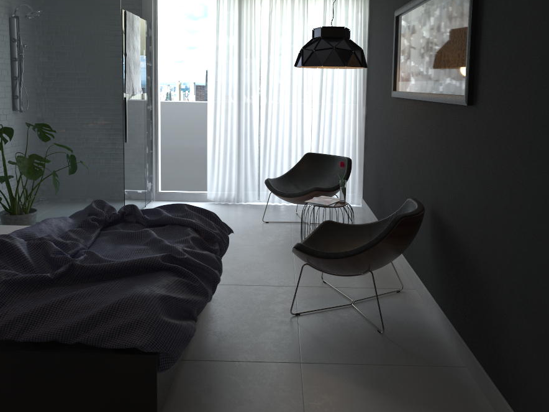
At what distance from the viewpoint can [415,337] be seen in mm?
3234

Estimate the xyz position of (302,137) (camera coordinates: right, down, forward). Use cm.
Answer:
(32, -80, 635)

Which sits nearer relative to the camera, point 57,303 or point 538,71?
point 538,71

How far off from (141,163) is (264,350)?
11.6 ft

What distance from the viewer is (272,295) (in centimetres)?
381

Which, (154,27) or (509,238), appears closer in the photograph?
(509,238)

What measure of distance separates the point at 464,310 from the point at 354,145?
3.61 m

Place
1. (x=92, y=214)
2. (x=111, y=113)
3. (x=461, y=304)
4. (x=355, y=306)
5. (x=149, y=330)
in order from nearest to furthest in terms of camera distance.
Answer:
(x=149, y=330), (x=461, y=304), (x=92, y=214), (x=355, y=306), (x=111, y=113)

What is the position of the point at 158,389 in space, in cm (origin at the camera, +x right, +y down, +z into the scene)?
(-48, 75, 234)

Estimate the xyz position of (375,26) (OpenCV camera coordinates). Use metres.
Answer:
(1.08, -1.91, 5.69)

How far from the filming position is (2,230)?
3.65 m

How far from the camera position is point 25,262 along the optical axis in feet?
8.67

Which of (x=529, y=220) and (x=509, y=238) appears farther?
(x=509, y=238)

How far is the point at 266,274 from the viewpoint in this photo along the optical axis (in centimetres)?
420

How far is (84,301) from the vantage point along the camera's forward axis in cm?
240

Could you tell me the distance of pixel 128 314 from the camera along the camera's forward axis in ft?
7.66

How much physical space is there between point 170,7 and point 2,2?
184 centimetres

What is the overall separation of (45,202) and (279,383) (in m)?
3.65

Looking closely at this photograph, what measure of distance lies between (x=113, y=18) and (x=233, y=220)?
2.33 metres

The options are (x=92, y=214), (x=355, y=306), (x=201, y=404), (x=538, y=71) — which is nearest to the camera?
(x=538, y=71)

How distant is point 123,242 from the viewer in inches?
123

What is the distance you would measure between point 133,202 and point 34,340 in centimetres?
355

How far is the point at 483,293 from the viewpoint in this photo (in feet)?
8.82
